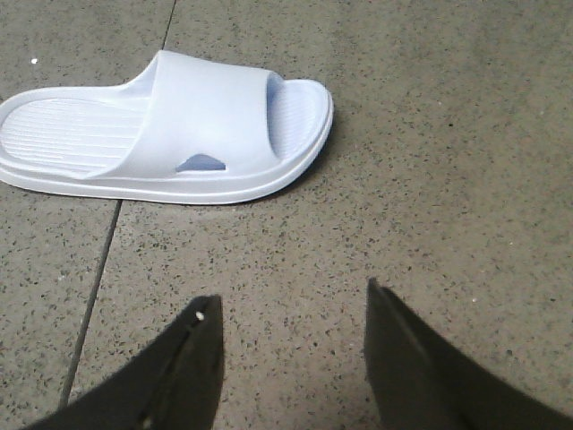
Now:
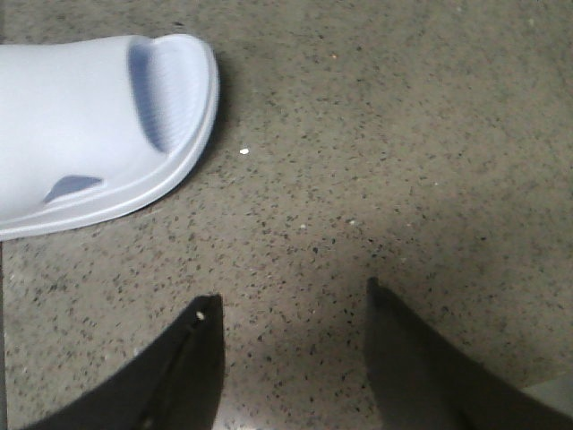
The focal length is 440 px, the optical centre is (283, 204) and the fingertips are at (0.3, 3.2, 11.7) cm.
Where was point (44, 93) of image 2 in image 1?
[201, 90]
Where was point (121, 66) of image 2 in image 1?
[259, 88]
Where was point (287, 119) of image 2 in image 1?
[381, 164]
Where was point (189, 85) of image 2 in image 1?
[307, 117]
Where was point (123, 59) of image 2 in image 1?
[261, 84]
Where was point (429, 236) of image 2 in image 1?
[501, 286]
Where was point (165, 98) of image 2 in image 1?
[286, 124]
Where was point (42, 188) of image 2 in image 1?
[179, 158]
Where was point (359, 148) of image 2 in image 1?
[442, 199]
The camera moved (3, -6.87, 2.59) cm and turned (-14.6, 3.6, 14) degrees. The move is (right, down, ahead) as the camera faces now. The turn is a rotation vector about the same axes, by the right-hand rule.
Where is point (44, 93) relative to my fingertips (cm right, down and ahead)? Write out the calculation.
Match in image 1: (201, 90)
Lens distortion: small
Without the rotation = (201, 90) rotated by (14.6, -3.6, -14) degrees = (119, -12)
Shift in y = -12 - 93 = -105 px
Pixels from centre = -12 - 204 = -216 px
Depth = (focal length × move down - pixels from centre × move ahead) / shift = (440 × (-6.87) - (-216) × 2.59) / (-105) = (-3022.8 - (-559.44)) / (-105) = -2463.36 / (-105) = 23.5 cm
Right of the camera ≈ -12.7 cm
Down from the camera ≈ -5.8 cm
Offset = (right, down, depth) - fingertips = (-12.7, -5.8, 23.5) - (0.3, 3.2, 11.7) = (-13.0, -9.0, 11.8) cm
Between the fingers? no
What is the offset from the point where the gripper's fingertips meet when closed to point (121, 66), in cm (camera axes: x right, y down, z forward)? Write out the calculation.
Match in image 1: (259, 88)
Lens distortion: small
Without the rotation = (259, 88) rotated by (14.6, -3.6, -14) degrees = (182, -29)
Shift in y = -29 - 66 = -95 px
Pixels from centre = -29 - 204 = -233 px
Depth = (focal length × move down - pixels from centre × move ahead) / shift = (440 × (-6.87) - (-233) × 2.59) / (-95) = (-3022.8 - (-603.47)) / (-95) = -2419.33 / (-95) = 25.5 cm
Right of the camera = (x - centre x) × depth / focal length = (121 - 283) × 25.5 / 440 = -9.4 cm
Down from the camera = (y - centre y) × depth / focal length = (66 - 204) × 25.5 / 440 = -8.0 cm
Offset = (right, down, depth) - fingertips = (-9.4, -8.0, 25.5) - (0.3, 3.2, 11.7) = (-9.7, -11.2, 13.8) cm
Between the fingers? no
